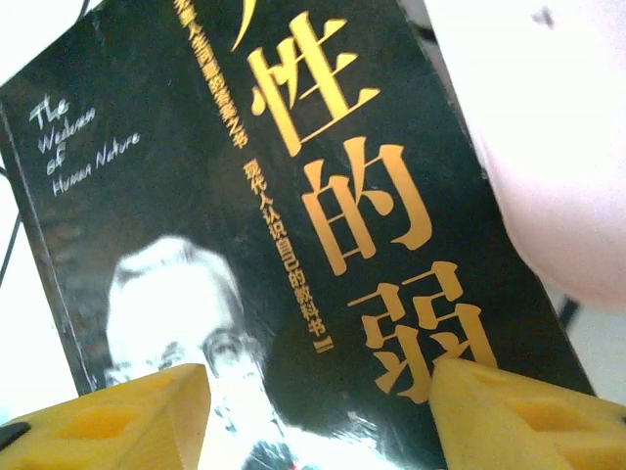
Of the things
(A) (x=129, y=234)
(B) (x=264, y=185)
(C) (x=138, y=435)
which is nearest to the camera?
(C) (x=138, y=435)

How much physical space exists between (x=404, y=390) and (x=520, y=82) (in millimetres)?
87

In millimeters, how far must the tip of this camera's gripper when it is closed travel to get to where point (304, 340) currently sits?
24

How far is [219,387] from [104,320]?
5.5 cm

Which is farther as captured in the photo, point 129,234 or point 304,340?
point 129,234

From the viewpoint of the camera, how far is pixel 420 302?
104 mm

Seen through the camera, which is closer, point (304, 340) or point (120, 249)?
point (304, 340)

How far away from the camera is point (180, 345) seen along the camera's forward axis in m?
0.133

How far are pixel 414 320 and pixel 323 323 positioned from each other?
0.086 ft

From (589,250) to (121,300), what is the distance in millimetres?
149

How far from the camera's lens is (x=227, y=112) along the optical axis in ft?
0.406

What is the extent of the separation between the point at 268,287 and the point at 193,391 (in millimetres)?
43

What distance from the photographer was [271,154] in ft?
0.389

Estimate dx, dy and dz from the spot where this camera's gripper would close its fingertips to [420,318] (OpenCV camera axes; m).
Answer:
(0.027, -0.013, 0.011)

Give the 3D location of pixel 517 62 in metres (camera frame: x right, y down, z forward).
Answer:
(0.054, -0.046, 0.100)

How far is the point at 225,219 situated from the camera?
0.125 meters

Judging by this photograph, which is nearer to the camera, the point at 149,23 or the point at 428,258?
the point at 428,258

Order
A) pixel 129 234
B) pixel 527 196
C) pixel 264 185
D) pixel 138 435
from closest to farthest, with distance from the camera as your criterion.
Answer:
pixel 138 435 → pixel 527 196 → pixel 264 185 → pixel 129 234

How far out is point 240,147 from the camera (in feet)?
0.402

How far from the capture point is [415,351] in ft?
0.342

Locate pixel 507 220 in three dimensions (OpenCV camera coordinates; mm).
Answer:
(50, -5, 99)

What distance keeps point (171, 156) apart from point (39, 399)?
0.122 m

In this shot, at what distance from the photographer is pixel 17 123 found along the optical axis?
16.2 cm

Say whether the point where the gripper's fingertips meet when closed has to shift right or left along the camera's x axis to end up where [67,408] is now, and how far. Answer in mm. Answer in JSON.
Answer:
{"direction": "left", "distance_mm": 47}

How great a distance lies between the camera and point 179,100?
0.131 meters

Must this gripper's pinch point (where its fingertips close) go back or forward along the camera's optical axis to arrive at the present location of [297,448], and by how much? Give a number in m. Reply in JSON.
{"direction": "forward", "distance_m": 0.024}

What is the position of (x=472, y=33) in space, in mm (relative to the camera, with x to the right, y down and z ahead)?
(43, -55, 103)
